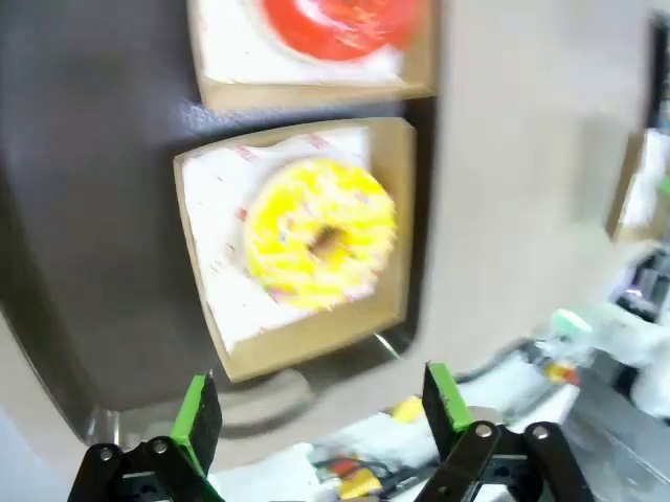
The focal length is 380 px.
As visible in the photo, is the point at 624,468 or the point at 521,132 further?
the point at 624,468

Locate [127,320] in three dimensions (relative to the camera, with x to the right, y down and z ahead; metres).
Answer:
(-0.133, 0.041, 0.225)

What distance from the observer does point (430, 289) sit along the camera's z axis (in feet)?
1.142

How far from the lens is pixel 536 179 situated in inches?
14.10

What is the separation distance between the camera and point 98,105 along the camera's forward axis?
0.167 m

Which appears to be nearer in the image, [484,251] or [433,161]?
[433,161]

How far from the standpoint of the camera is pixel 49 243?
182 millimetres

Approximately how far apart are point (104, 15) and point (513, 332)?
0.543 m

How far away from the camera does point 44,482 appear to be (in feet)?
0.765

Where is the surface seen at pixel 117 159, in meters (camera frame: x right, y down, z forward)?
(-0.117, -0.055, 0.184)

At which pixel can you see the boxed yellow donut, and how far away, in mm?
(319,235), 228 mm

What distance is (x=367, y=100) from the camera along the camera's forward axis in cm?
23.3

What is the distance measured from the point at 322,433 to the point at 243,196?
0.884ft

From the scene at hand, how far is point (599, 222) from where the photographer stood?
1.572ft

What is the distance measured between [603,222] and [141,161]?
24.29 inches

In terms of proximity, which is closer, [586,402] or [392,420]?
[392,420]

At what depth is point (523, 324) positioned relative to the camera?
476 millimetres

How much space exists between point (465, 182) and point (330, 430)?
10.92 inches
